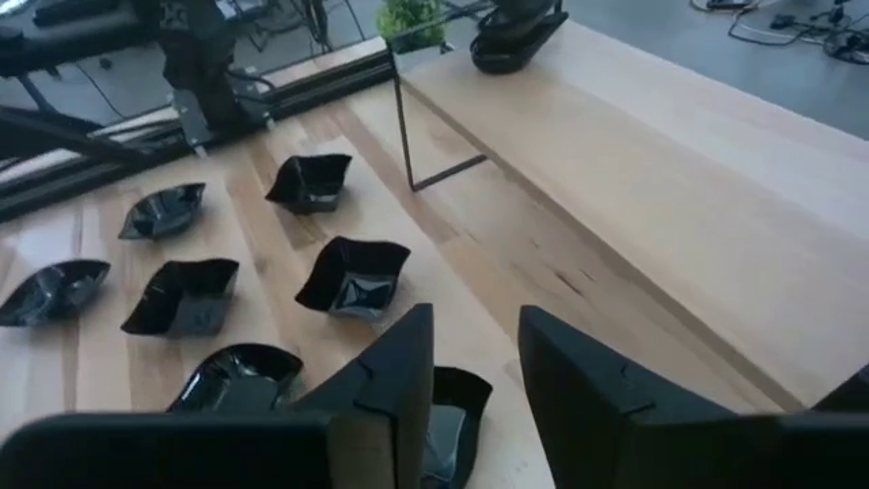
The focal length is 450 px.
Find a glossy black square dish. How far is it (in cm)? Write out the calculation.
Pixel: (182, 306)
Edge pixels: (179, 262), (179, 336)
Size in the image = 336 - 262 = 74 px
Physical size ~ 7.2 cm
Distance = focal length * physical size / size in the image = 450 * 7.2 / 74 = 43.8 cm
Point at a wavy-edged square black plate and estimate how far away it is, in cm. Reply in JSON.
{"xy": [160, 216], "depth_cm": 51.0}
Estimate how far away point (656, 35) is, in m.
2.564
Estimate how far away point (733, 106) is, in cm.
32.9
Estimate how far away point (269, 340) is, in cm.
40.7
